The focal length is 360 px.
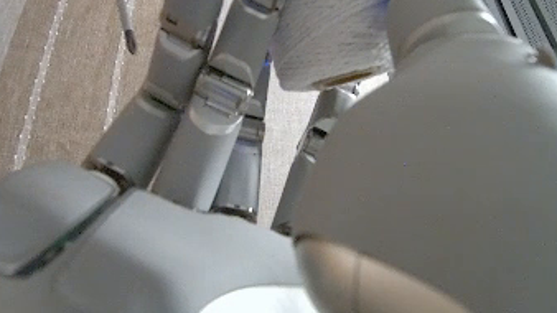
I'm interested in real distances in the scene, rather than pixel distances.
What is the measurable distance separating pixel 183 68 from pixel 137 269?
0.186 feet

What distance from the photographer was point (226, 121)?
0.333ft

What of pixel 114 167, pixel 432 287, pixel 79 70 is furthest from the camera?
pixel 79 70

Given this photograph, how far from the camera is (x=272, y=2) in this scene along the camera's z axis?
0.337 feet

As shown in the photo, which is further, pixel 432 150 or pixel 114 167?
pixel 114 167

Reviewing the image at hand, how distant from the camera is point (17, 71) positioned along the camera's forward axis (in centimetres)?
53.3

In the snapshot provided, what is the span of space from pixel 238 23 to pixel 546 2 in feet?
4.815

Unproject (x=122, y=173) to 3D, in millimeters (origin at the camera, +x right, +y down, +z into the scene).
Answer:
(-40, 4, 92)

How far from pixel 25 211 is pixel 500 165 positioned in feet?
0.246

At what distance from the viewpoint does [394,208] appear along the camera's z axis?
0.056 metres

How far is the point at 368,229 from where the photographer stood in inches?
2.24

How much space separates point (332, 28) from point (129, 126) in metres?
0.067

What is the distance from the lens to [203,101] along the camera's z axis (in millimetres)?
100

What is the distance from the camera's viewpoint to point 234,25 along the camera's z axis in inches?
3.95

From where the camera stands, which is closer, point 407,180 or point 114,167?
point 407,180

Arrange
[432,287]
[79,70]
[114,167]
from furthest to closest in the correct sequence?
1. [79,70]
2. [114,167]
3. [432,287]

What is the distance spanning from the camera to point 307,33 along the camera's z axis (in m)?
0.115

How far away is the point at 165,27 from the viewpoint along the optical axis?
0.098 meters

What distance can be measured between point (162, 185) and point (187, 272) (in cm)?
3.9

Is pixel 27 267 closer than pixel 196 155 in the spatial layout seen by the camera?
Yes

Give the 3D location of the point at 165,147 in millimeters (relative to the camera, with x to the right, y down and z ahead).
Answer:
(-32, -3, 101)

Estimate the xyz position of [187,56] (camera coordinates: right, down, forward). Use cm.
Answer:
(-2.6, -2.6, 10.0)

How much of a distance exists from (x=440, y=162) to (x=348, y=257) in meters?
0.019
